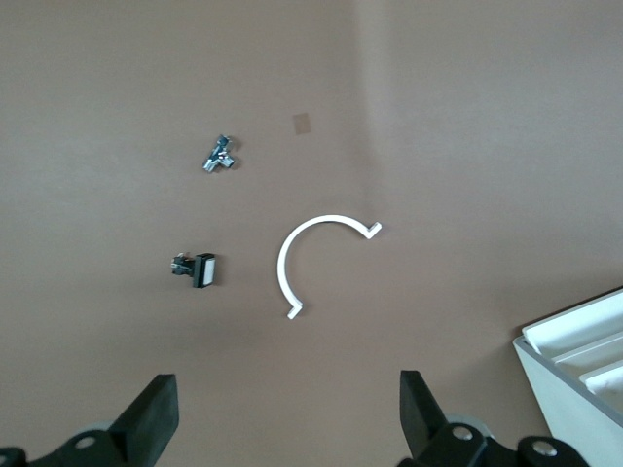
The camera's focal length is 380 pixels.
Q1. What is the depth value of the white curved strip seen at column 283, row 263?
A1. 579 mm

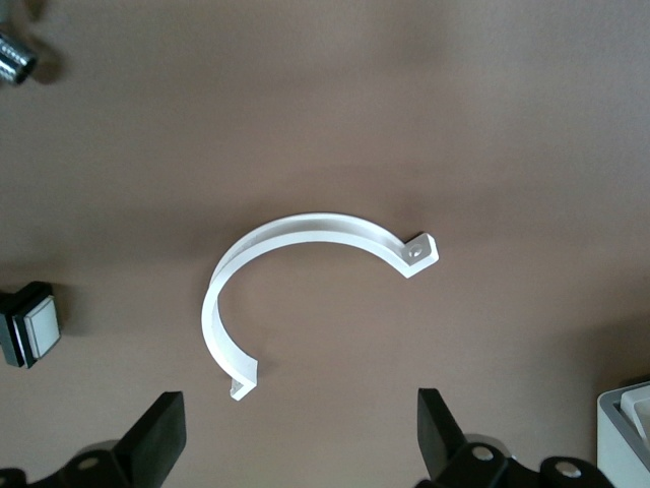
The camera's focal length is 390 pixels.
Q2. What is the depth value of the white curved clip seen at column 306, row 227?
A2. 247 mm

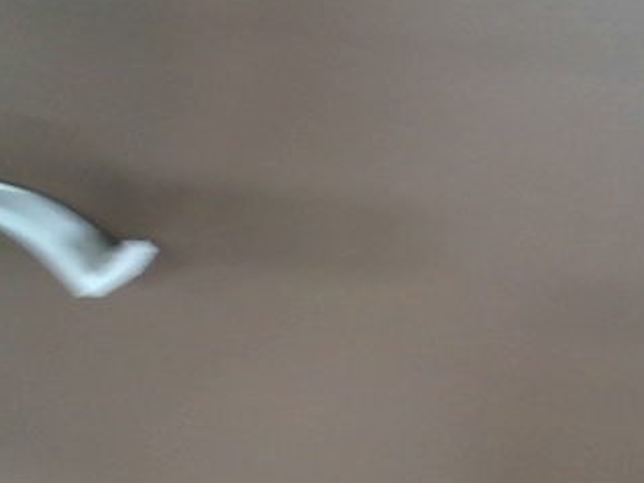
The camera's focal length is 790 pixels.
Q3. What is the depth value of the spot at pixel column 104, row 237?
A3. 360 mm

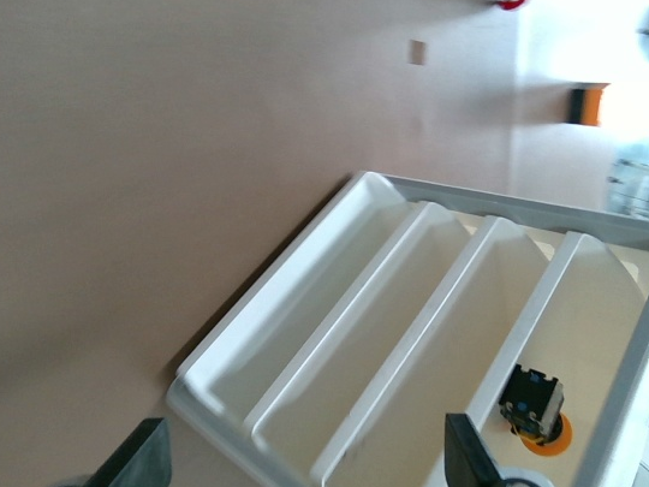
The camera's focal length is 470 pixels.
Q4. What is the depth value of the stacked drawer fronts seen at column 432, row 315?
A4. 347 mm

